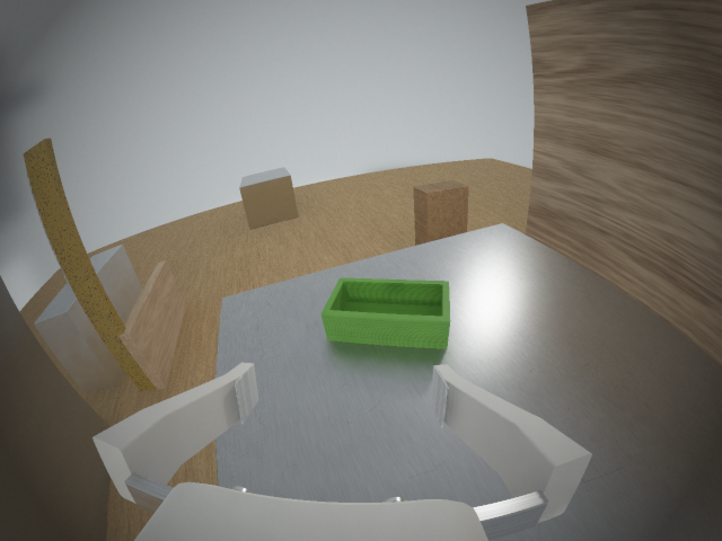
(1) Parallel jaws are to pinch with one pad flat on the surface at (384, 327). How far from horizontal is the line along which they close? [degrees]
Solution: 0
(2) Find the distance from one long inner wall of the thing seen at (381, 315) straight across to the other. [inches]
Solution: 2.6
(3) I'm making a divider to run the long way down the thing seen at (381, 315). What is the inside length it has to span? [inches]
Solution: 5.5
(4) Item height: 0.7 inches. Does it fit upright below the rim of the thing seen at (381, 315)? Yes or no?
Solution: yes
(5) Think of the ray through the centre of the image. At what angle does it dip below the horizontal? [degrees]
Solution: 30
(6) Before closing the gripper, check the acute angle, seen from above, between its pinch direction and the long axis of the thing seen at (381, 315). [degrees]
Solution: 13
